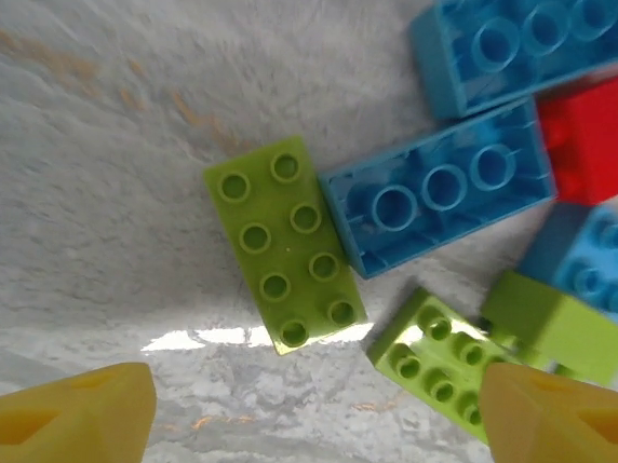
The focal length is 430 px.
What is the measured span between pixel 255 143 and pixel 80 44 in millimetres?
57

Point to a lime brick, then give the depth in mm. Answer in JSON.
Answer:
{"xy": [283, 243], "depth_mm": 130}

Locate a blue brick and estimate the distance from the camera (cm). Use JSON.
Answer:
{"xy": [440, 189], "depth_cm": 12.7}

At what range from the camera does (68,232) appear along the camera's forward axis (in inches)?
5.10

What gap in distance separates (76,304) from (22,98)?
6.4 centimetres

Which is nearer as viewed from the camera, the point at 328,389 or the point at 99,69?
the point at 99,69

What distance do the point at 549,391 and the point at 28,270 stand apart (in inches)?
5.55

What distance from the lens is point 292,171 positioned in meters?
0.128

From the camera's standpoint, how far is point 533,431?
7.1cm

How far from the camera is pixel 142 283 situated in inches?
5.33

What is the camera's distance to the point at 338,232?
0.130 m

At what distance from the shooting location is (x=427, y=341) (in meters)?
0.144

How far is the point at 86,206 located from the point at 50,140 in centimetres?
2.2

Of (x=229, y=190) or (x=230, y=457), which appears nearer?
(x=229, y=190)

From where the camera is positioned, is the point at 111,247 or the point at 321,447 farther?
the point at 321,447

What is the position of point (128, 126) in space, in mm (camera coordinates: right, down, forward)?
(-55, -32, 127)

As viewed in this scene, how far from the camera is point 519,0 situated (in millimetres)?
119

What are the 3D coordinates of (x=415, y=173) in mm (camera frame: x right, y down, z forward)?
(31, -17, 123)

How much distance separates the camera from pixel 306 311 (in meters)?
0.134
